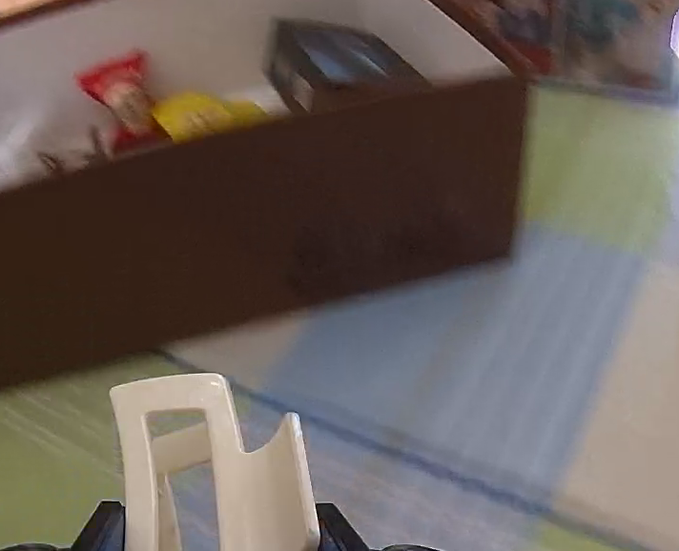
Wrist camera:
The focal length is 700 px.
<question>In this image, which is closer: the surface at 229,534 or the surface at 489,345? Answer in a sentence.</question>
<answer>The surface at 229,534 sits closer.</answer>
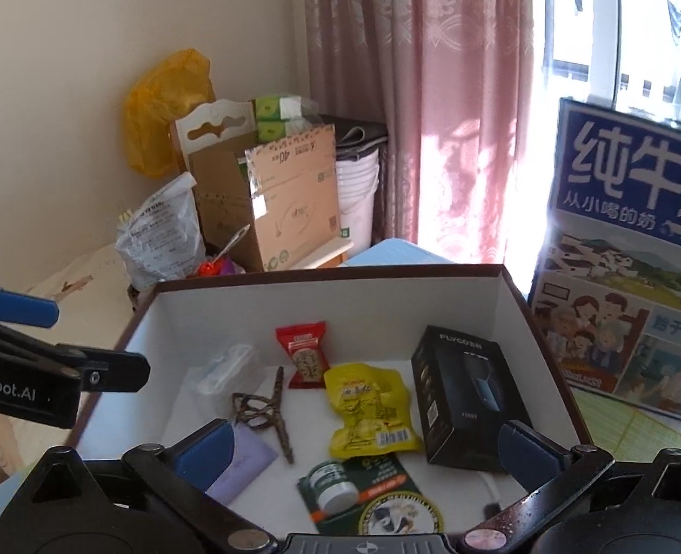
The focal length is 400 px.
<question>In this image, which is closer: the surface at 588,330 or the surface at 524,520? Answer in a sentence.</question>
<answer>The surface at 524,520 sits closer.</answer>
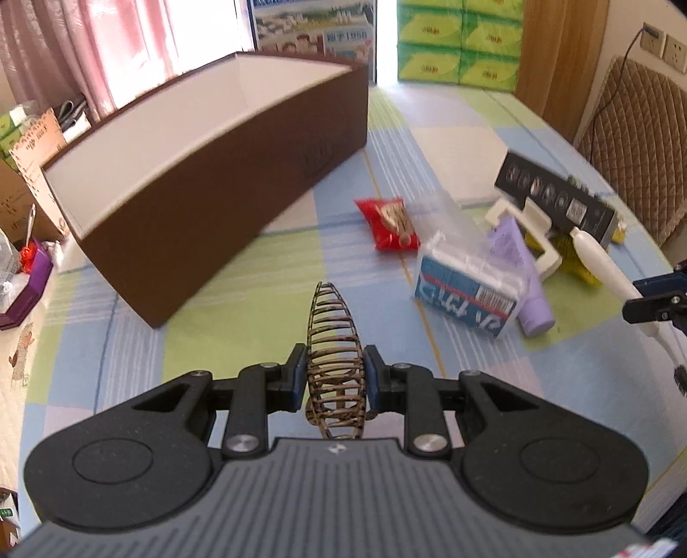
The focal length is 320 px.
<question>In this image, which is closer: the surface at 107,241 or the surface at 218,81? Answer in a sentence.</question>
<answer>The surface at 107,241 sits closer.</answer>
